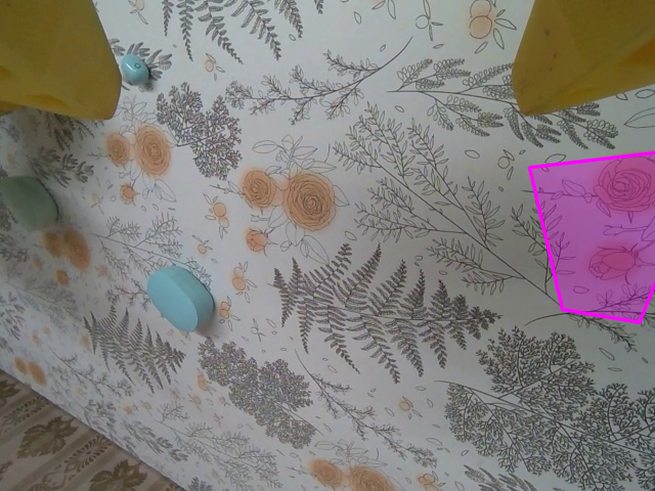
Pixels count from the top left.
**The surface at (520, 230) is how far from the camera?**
215mm

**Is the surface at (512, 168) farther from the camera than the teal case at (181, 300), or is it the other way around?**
the teal case at (181, 300)

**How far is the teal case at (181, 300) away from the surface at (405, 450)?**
210mm

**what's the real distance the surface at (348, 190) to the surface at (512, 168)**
95mm

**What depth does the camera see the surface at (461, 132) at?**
213mm

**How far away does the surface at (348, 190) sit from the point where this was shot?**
254mm

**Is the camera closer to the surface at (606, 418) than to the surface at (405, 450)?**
yep

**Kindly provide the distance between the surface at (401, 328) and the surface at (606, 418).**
124mm

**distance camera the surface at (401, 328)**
267mm

